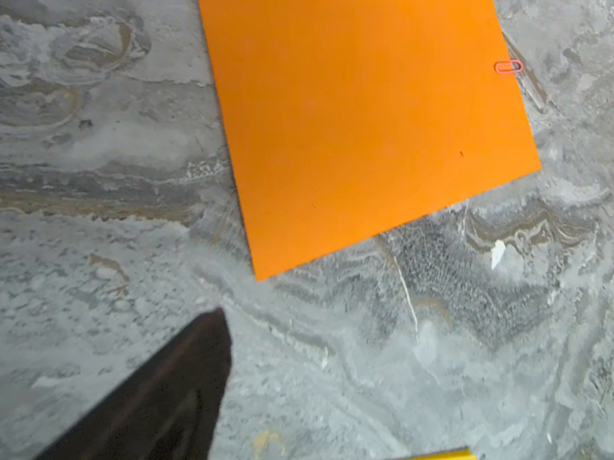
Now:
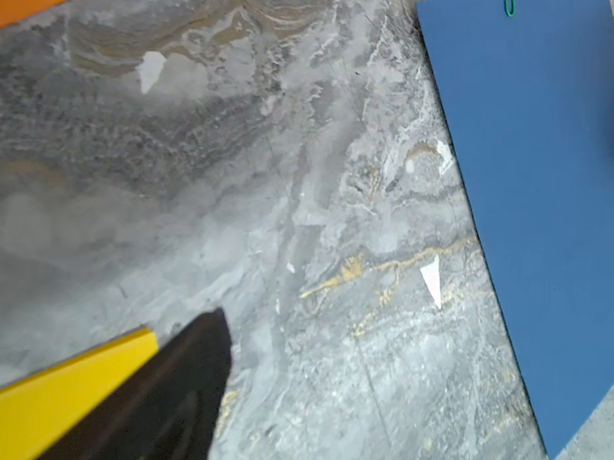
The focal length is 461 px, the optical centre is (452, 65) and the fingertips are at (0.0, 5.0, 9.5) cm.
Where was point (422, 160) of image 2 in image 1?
out of view
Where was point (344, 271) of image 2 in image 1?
[580, 456]
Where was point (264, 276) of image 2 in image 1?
[534, 438]
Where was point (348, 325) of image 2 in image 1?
out of view
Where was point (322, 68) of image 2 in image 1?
[584, 278]
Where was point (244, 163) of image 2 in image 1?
[533, 339]
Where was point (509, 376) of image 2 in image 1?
out of view
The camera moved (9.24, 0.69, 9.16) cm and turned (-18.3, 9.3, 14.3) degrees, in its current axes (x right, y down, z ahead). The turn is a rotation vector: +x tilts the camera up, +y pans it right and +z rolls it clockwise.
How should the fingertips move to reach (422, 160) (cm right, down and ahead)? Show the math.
Same point in image 1: out of view, so can't triangulate
Estimated depth ≈ 19.9 cm
Right of the camera ≈ -1.3 cm
Down from the camera ≈ 3.9 cm
From the fingertips = (right, down, depth) - fingertips = (-1.3, 3.9, 19.9) - (0.0, 5.0, 9.5) = (-1.3, -1.1, 10.4) cm
Between the fingers? no
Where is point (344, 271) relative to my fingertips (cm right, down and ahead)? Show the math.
Same point in image 1: (580, 456)
Lens distortion: small
Corrected for the turn = (580, 456) rotated by (18.3, -9.3, -14.3) degrees = (545, 219)
Disparity in x = 545 - 344 = 201 px
Pixels from centre = 545 - 452 = 93 px
Depth = (focal length * move right - pixels from centre * move ahead) / disparity = (461 * 9.24 - 93 * 9.16) / 201 = (4259.64 - 851.88) / 201 = 3407.76 / 201 = 17.0 cm
Right of the camera ≈ -4.0 cm
Down from the camera ≈ 7.1 cm
From the fingertips = (right, down, depth) - fingertips = (-4.0, 7.1, 17.0) - (0.0, 5.0, 9.5) = (-4.0, 2.1, 7.5) cm
Between the fingers? no
